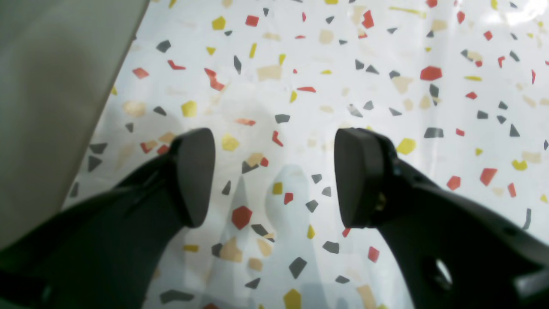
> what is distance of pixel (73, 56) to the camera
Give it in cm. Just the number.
17.4
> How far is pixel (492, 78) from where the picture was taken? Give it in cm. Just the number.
17.5
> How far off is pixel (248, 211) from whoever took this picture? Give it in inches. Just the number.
6.2
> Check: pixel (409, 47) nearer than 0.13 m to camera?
No.
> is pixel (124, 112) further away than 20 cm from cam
No.
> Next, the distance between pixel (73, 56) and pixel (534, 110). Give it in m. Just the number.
0.349
